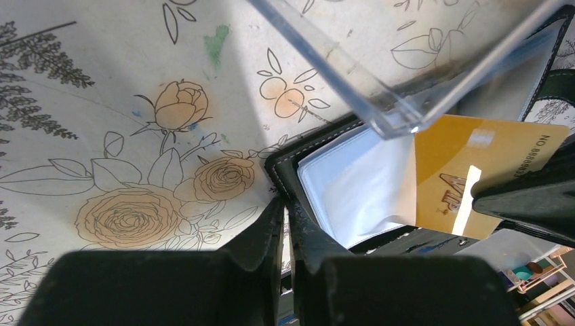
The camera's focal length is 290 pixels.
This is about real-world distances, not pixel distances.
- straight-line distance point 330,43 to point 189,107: 0.05 meters
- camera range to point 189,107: 0.10 meters
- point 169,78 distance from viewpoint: 0.09 meters
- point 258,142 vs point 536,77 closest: point 258,142
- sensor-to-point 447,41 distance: 0.12 meters
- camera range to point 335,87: 0.11 meters
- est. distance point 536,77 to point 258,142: 0.15 meters
